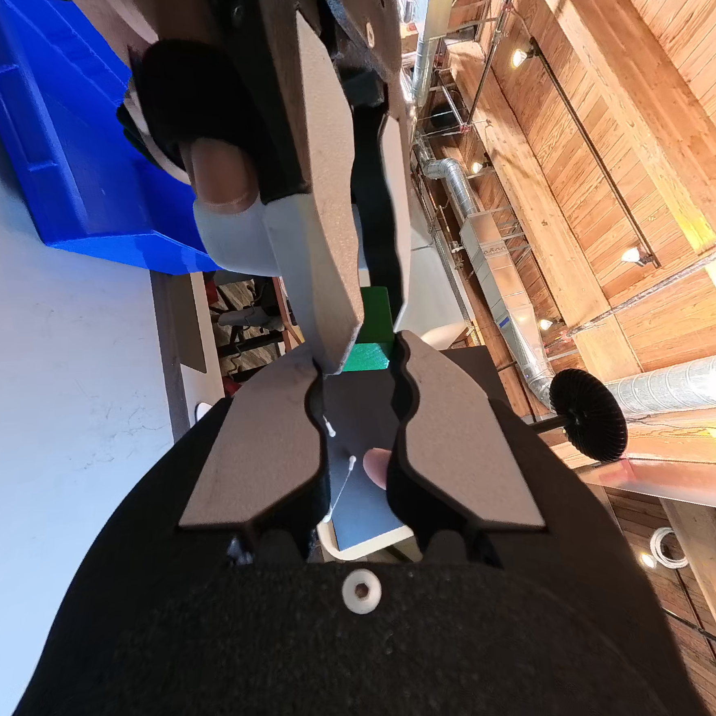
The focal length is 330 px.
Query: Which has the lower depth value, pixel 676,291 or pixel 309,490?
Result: Pixel 309,490.
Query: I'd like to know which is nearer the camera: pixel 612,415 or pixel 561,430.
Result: Pixel 612,415.
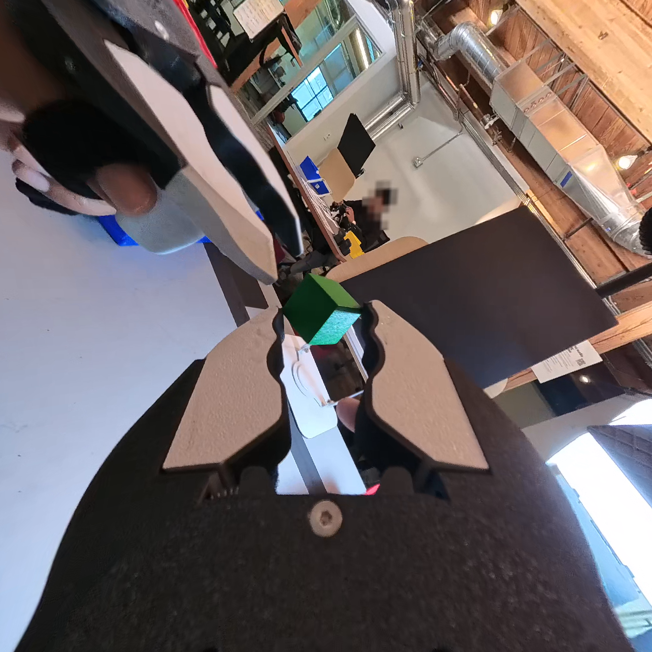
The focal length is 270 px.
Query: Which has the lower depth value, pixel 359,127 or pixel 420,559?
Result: Pixel 420,559.
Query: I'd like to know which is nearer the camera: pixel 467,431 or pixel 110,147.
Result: Pixel 467,431.
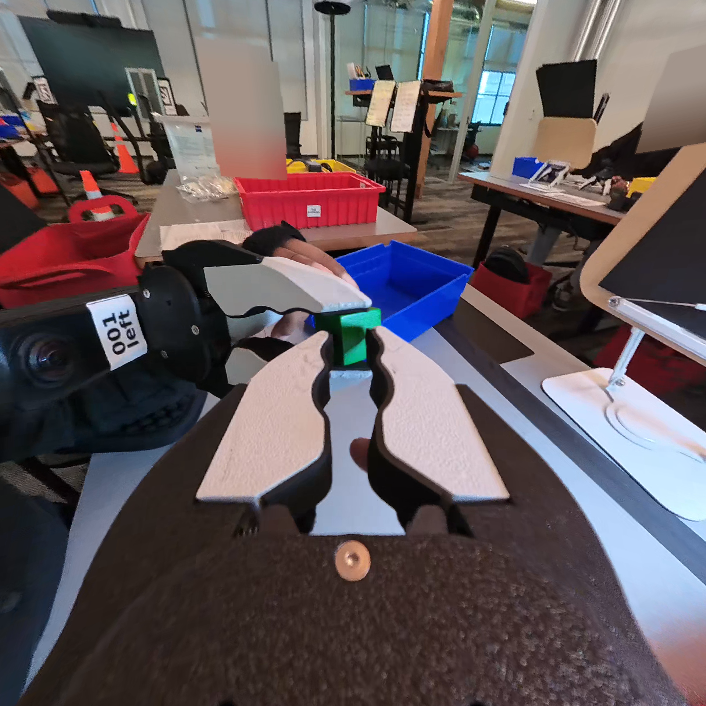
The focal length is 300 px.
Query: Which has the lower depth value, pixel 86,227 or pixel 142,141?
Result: Pixel 86,227.
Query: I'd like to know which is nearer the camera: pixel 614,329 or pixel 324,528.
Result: Pixel 324,528.
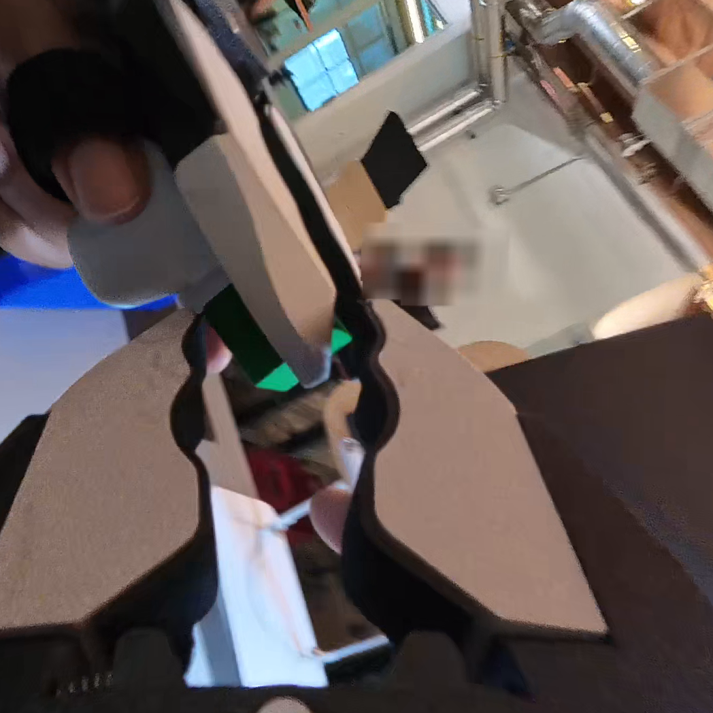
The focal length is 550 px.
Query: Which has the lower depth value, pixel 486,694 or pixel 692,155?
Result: Pixel 486,694.
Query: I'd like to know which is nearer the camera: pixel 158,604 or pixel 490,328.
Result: Pixel 158,604.
